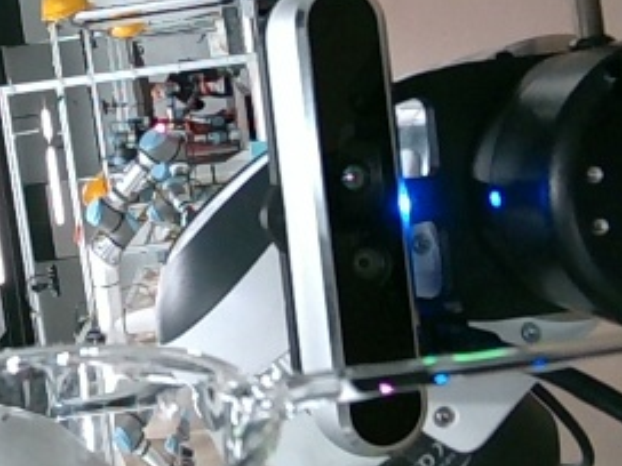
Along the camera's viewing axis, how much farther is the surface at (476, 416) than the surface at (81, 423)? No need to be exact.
6 inches

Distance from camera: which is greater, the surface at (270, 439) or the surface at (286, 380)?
The surface at (286, 380)

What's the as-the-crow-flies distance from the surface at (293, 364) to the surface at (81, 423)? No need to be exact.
4 inches

